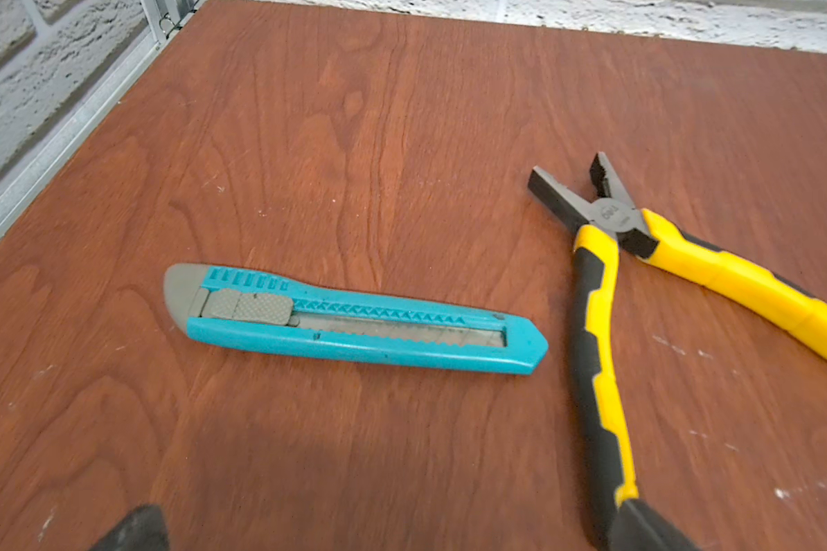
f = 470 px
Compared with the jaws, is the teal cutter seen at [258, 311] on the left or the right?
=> left
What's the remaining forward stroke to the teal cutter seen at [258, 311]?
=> 95 millimetres
